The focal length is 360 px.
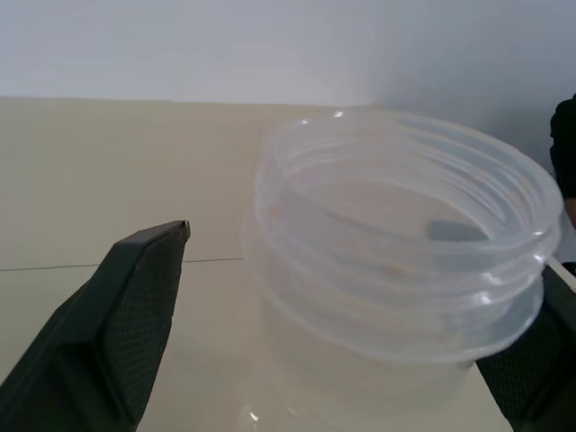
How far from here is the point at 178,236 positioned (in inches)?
3.52

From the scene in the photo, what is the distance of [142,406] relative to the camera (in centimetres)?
7.0

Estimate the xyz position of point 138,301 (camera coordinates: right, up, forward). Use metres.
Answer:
(-0.027, -0.016, 0.066)

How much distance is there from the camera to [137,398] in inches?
2.64

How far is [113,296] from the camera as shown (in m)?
0.060

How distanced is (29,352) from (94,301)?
1.2 centimetres

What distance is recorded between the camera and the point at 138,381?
6.7cm

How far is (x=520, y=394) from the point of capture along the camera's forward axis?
2.72 inches

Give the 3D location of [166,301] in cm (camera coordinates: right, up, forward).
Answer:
(-2.6, -1.9, 8.0)

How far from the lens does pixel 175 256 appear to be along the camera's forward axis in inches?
3.45

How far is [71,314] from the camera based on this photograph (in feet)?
0.191

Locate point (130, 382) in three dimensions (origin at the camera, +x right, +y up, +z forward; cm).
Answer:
(-2.8, -3.0, 6.4)

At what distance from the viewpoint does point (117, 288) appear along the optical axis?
0.062 meters

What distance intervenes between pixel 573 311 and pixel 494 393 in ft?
0.089

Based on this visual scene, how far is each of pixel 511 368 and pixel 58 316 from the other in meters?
0.084
